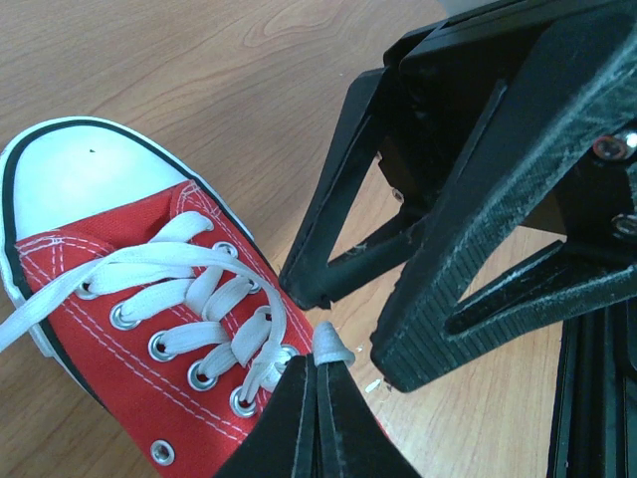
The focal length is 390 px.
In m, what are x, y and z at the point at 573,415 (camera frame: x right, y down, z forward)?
(0.169, 0.114, 0.251)

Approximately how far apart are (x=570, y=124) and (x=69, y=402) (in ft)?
0.583

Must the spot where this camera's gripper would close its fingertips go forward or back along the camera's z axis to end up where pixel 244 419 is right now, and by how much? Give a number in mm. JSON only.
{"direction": "forward", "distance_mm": 27}

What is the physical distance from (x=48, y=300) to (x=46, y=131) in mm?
64

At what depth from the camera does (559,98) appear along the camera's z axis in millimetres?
68

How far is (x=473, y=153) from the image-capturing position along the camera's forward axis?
0.079m

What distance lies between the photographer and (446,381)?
221 mm

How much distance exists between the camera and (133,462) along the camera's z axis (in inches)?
5.70

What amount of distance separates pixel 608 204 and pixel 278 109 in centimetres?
22.2

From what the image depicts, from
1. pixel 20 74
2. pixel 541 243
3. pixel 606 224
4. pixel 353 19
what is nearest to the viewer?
pixel 606 224

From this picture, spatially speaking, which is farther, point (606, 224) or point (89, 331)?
point (89, 331)

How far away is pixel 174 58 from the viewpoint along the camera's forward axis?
0.253 meters

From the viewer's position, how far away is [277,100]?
275mm

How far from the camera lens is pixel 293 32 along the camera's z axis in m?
0.323

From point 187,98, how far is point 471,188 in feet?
0.701

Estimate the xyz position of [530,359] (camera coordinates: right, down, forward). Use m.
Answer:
(0.143, 0.079, 0.257)

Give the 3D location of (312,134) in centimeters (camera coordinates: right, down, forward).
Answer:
(-0.2, -7.4, 27.3)

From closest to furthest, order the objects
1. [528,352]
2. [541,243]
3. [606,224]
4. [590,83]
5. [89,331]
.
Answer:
[590,83] → [606,224] → [89,331] → [528,352] → [541,243]

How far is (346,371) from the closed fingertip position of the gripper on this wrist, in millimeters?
15

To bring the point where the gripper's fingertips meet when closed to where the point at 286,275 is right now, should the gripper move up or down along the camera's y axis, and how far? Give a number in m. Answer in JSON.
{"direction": "up", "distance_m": 0.024}

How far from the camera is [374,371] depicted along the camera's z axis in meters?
0.205

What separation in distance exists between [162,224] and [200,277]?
1.15 inches

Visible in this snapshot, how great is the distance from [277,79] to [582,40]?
244 millimetres

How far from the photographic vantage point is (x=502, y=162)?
0.072 meters

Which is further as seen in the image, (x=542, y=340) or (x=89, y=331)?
(x=542, y=340)

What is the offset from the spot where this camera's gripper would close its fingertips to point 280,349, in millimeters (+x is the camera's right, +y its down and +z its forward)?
(-12, 1, 32)

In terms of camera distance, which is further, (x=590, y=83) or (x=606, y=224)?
(x=606, y=224)
